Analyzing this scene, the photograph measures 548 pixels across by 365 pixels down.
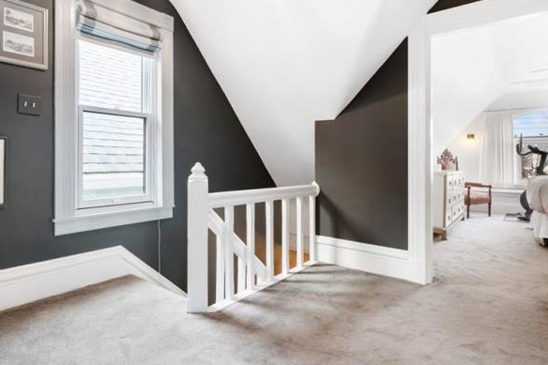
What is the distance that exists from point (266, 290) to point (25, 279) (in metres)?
1.48

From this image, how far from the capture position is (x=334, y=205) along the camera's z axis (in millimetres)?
3005

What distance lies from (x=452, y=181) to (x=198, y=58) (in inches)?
141

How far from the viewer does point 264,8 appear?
240cm

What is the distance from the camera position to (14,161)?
1.92 metres

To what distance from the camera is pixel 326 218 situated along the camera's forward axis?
3.07m

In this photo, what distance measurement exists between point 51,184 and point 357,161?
7.33ft

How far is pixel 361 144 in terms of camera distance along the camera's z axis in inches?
111

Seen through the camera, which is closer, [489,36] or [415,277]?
[415,277]

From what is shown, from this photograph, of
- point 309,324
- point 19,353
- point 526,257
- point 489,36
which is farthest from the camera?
point 489,36

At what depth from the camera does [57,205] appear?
6.90ft

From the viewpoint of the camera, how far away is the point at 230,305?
6.91 ft

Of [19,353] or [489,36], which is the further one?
[489,36]

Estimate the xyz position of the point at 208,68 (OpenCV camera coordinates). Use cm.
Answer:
(-61, -107, 309)

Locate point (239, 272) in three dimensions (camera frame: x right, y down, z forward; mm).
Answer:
(-271, 686, 2665)

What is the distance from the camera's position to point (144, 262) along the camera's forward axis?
8.72 feet

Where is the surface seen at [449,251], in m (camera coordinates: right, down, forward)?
(1.70, 0.67, 3.52)

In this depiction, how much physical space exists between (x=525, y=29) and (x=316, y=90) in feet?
9.15

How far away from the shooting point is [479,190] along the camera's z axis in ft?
21.9

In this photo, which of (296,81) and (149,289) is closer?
(149,289)

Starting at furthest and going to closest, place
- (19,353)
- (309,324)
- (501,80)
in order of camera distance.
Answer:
(501,80)
(309,324)
(19,353)

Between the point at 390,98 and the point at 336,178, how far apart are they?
78 cm

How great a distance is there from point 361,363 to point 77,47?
248 cm
